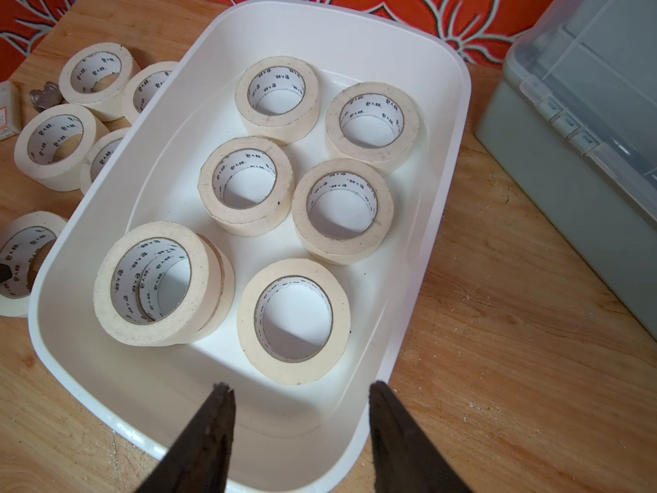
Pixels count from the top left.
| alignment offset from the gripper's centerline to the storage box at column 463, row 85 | 0.171 m right, then 0.094 m up |
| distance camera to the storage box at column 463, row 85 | 0.293 m |
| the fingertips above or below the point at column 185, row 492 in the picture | above |
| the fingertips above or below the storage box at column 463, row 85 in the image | below |
